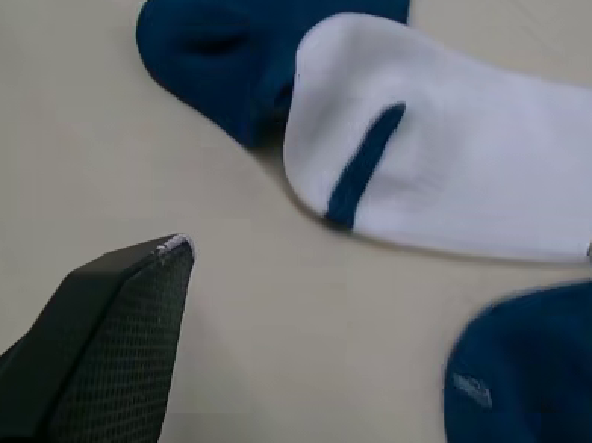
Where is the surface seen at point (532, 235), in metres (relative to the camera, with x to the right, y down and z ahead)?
(0.068, 0.004, 0.167)

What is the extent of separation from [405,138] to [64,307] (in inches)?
4.69

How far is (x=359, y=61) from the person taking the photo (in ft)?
0.569

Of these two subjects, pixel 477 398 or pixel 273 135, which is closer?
pixel 477 398

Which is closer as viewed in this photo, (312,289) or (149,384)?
(149,384)

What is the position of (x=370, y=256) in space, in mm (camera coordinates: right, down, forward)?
(19, 9, 155)

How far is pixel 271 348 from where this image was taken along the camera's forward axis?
0.439ft

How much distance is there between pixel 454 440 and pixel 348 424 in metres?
0.023

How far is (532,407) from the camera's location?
5.13 inches

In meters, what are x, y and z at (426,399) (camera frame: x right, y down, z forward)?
(0.030, 0.041, 0.135)

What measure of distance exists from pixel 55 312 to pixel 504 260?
5.01 inches

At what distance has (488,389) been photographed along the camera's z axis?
0.426ft

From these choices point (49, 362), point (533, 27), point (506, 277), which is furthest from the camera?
point (533, 27)

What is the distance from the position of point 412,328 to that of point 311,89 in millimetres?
67

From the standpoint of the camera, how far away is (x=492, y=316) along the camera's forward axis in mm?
144

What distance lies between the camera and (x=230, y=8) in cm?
18.3

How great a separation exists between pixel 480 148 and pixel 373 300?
6.5 centimetres

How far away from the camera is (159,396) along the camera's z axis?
90 millimetres

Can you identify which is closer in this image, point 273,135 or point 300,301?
point 300,301

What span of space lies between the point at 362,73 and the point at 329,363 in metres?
0.085

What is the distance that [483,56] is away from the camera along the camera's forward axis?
21.7cm

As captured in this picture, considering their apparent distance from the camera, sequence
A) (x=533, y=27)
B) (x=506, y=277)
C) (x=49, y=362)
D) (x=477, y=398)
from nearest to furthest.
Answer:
(x=49, y=362) < (x=477, y=398) < (x=506, y=277) < (x=533, y=27)

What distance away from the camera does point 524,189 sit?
0.175 metres
